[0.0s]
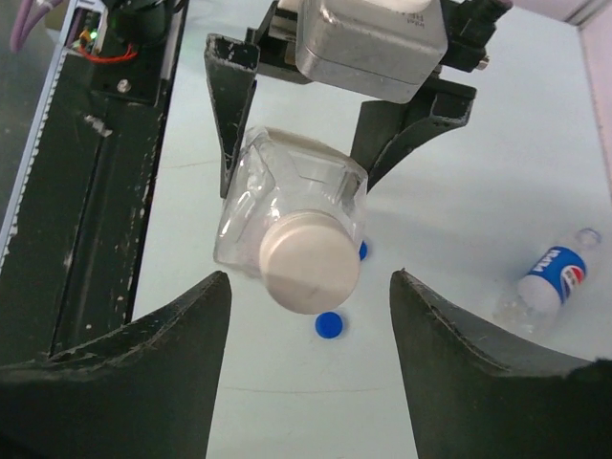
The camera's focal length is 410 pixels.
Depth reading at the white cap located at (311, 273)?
163 mm.
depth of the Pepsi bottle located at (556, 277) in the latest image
523 mm.
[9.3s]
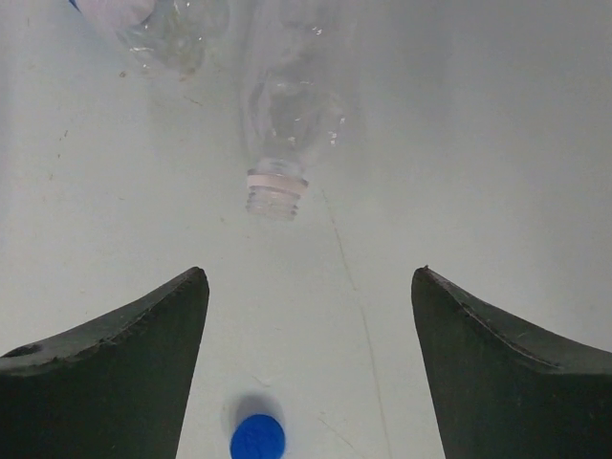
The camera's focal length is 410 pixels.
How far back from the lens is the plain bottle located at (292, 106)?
260 mm.
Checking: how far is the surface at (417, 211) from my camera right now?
239 mm.
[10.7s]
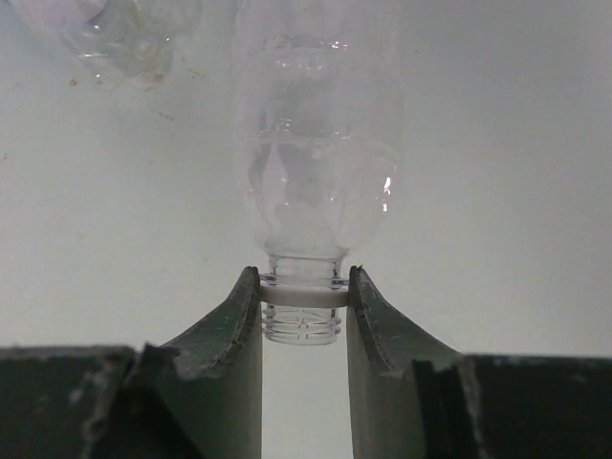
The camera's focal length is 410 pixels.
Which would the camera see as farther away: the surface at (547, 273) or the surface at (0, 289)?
The surface at (0, 289).
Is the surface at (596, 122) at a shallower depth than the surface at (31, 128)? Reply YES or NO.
YES.
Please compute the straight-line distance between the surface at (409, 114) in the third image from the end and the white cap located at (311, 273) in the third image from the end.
100 mm.
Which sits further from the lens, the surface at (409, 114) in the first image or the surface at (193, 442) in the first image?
The surface at (409, 114) in the first image.
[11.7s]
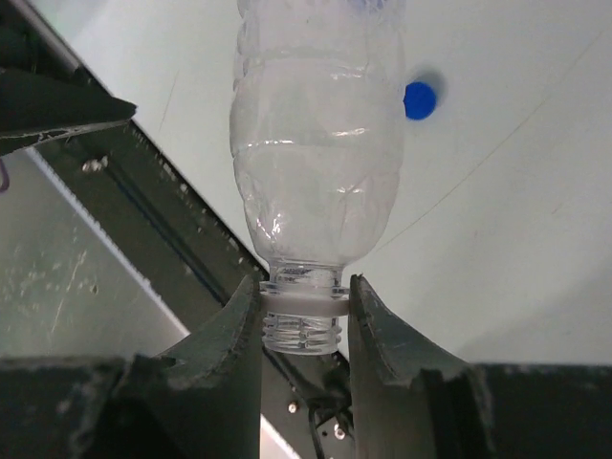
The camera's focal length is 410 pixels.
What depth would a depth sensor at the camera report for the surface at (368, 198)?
129 mm.
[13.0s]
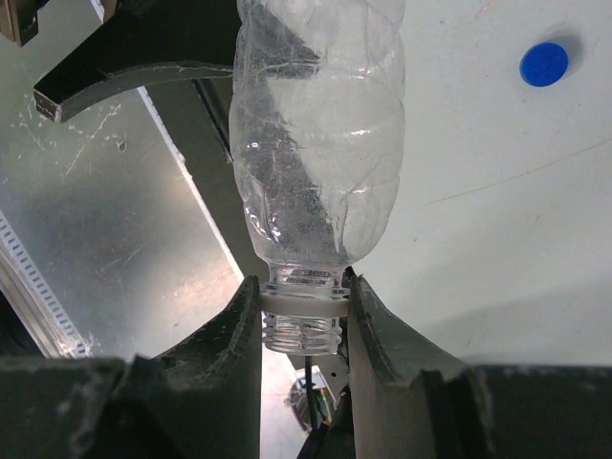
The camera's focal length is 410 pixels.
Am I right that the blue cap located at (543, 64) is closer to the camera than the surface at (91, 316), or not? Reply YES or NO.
YES.
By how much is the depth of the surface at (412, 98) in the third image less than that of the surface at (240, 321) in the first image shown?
237 mm.
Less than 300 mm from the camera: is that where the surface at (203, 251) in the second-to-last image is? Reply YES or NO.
NO.
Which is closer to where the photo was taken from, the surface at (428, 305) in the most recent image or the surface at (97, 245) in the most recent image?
The surface at (428, 305) in the most recent image.
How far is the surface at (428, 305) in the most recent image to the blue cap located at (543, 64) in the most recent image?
230 mm.
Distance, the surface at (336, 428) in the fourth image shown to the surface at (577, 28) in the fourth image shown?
412 mm.
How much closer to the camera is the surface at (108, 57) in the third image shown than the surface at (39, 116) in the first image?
215 mm.
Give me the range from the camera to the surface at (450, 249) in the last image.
376 mm.
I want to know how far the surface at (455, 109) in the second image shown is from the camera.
243 mm.
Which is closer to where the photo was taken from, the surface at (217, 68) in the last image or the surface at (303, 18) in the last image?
The surface at (303, 18) in the last image.
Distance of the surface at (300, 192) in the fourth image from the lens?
127 mm.
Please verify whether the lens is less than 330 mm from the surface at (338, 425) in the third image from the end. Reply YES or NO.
YES.
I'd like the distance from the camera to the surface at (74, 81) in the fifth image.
147 mm.
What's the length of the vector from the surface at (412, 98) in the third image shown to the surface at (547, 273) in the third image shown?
110 mm.
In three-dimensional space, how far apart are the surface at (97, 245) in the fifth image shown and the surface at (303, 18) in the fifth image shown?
513 mm.
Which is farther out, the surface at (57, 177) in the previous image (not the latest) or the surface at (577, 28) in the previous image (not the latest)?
The surface at (57, 177) in the previous image (not the latest).
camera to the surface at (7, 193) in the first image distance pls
420 mm.
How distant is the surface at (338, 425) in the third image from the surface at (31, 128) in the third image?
236 mm.
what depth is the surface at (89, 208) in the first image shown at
439 mm.
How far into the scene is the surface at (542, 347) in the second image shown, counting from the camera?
77 mm.
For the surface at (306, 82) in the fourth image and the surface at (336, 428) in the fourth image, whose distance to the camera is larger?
The surface at (336, 428) in the fourth image.
